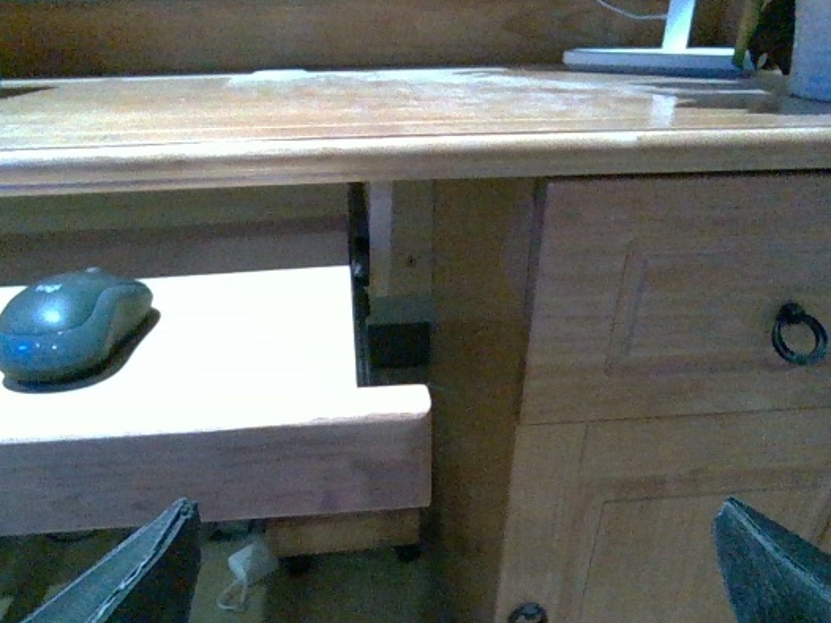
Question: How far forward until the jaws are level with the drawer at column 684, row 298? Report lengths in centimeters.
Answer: Looks like 34.7 centimeters.

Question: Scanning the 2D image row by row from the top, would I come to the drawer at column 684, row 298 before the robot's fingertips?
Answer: Yes.

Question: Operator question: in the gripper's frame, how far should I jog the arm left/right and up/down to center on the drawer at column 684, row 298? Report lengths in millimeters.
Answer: Shift 196 millimeters right and 104 millimeters down.

